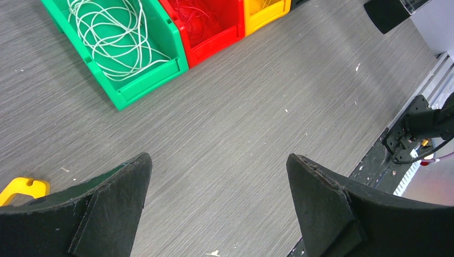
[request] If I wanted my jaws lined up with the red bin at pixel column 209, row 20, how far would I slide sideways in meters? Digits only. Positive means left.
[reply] 0.027
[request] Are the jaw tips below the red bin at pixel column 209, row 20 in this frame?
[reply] yes
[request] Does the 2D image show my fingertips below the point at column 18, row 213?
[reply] no
